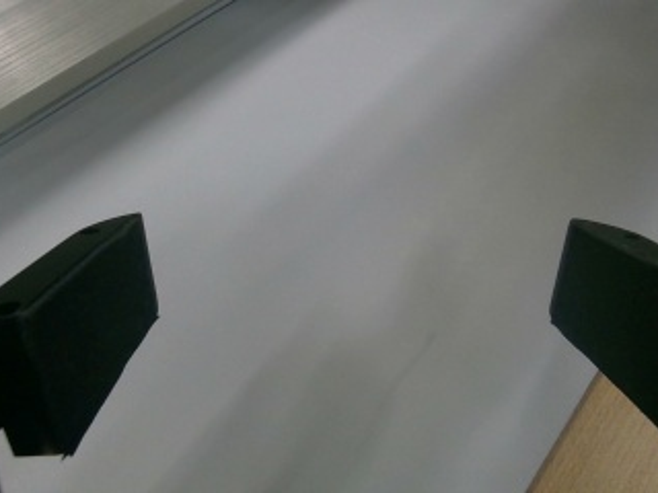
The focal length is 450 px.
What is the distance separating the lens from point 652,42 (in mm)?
225

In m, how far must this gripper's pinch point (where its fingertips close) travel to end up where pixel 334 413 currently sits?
0.054

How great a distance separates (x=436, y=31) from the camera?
0.759 ft

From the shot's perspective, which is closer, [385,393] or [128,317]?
[128,317]

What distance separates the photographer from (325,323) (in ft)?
0.490

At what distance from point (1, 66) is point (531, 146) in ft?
0.788

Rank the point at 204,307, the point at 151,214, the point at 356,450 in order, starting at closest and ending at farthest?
the point at 356,450
the point at 204,307
the point at 151,214

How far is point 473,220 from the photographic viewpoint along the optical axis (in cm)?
17.0

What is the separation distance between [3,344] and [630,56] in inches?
10.66

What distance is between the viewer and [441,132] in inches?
7.64

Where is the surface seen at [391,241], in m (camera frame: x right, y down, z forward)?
(0.023, -0.002, 0.166)

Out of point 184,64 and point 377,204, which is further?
point 184,64

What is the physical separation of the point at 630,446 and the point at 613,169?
0.349ft

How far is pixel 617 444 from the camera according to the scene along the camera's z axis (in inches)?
5.31

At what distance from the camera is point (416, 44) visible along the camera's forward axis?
22.6 centimetres

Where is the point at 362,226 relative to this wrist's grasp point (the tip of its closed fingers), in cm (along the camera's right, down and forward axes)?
(0.4, -0.9, 5.7)

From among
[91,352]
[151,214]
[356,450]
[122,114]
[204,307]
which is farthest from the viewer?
[122,114]

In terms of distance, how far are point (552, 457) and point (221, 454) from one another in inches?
3.80

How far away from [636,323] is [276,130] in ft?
0.513

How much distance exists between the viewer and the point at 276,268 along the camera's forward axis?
0.527 feet

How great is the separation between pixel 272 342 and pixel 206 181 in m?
0.075

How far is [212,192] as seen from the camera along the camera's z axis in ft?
0.589

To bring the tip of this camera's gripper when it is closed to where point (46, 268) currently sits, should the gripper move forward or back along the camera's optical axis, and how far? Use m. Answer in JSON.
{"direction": "back", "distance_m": 0.036}

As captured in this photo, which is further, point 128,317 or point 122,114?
point 122,114

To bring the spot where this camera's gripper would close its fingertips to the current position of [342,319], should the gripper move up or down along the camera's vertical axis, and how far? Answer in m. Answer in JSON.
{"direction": "down", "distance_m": 0.022}

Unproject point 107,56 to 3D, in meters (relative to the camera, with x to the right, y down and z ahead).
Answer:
(-0.105, -0.090, 0.209)

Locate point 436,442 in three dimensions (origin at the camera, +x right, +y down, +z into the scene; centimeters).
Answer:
(3.1, 5.7, 12.9)
